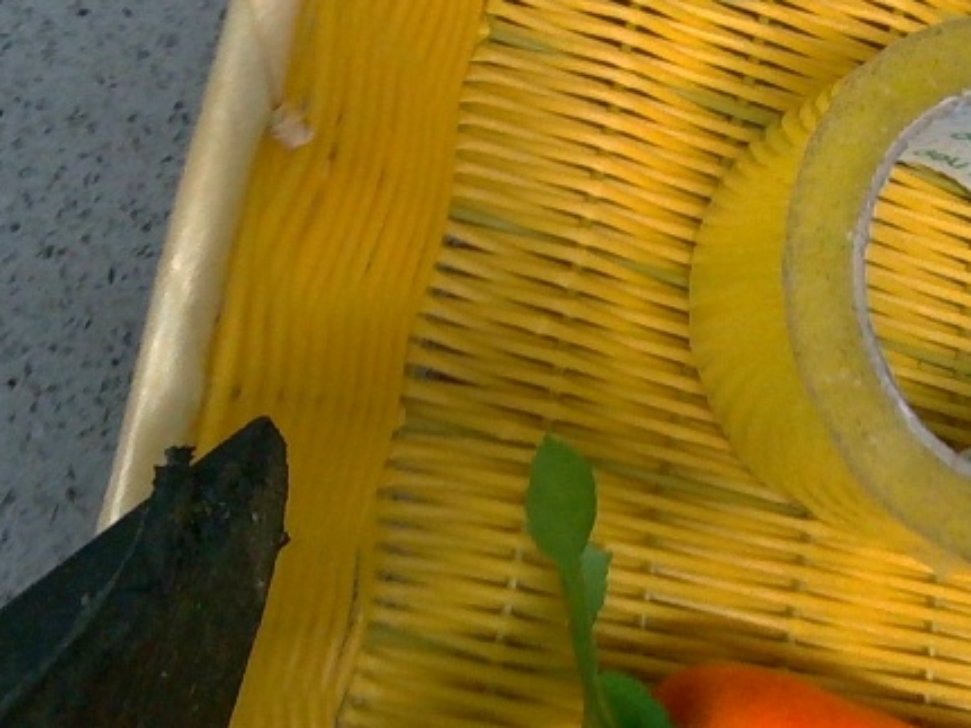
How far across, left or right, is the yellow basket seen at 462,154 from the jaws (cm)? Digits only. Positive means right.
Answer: -3.4
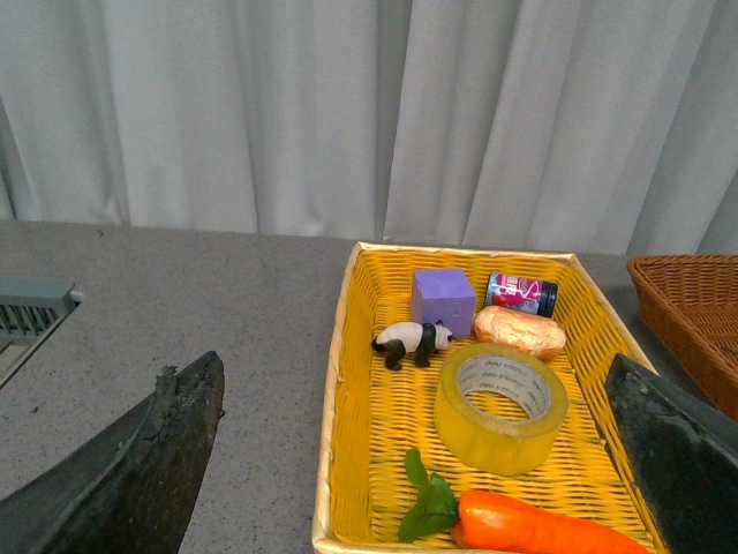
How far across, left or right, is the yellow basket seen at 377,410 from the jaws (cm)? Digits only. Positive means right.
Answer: -0.1
